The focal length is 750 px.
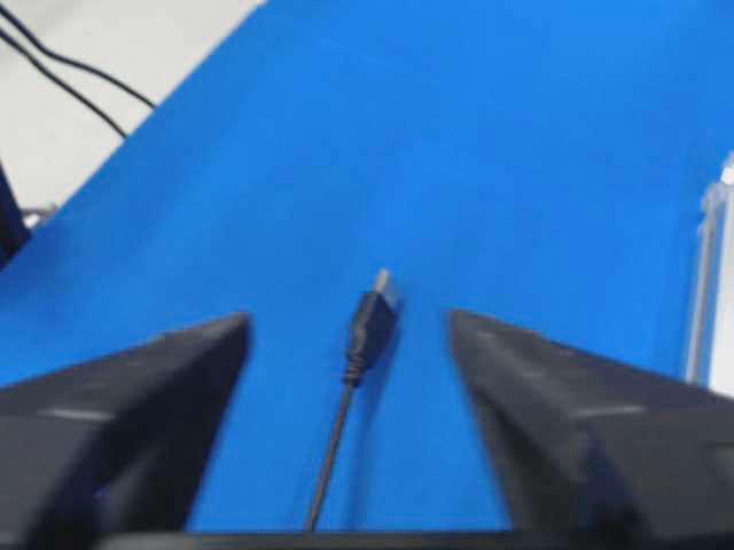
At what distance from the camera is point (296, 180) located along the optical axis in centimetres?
31.2

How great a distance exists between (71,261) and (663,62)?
30.1cm

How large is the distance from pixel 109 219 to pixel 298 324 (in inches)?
3.49

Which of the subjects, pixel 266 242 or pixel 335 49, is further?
pixel 335 49

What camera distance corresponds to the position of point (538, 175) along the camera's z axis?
32.5 cm

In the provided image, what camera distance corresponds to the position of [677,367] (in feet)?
0.883

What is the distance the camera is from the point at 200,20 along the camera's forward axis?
397 mm

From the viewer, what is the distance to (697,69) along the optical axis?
1.246 feet

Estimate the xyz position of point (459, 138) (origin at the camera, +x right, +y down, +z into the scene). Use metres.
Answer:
(0.044, -0.066, 0.336)

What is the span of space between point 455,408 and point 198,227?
12.2cm

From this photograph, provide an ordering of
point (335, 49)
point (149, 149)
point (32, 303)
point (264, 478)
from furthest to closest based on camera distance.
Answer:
point (335, 49)
point (149, 149)
point (32, 303)
point (264, 478)

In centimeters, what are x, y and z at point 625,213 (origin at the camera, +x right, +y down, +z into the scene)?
(11.1, -3.0, 31.5)

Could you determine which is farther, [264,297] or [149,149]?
[149,149]

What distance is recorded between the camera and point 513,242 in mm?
300

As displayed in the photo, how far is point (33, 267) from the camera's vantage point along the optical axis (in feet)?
0.900

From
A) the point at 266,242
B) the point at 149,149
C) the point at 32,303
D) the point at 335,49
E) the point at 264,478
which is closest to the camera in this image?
the point at 264,478

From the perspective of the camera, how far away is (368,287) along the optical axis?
0.924ft

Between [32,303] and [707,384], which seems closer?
[707,384]

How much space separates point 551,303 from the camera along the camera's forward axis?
28.3 cm

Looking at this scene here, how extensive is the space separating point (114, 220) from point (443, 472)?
0.520ft

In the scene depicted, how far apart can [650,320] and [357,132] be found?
5.80 inches

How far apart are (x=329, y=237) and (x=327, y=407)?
7.4 centimetres

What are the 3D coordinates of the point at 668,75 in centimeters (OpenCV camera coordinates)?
(15.4, -10.6, 37.5)
